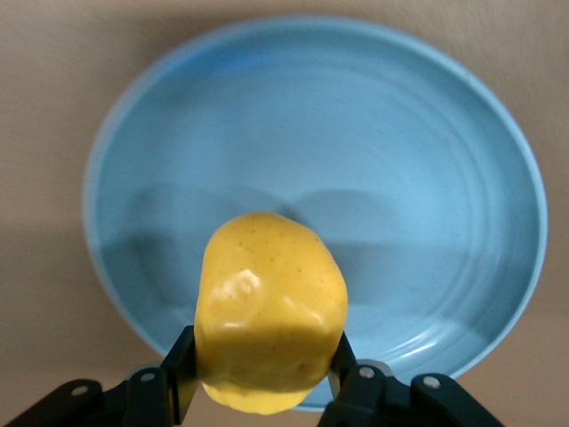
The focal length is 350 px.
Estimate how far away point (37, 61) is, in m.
0.153
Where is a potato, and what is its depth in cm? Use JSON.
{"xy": [268, 325], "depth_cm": 12.2}
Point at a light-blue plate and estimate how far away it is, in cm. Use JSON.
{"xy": [444, 160], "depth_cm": 14.7}
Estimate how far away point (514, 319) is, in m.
0.168
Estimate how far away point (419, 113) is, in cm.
14.0
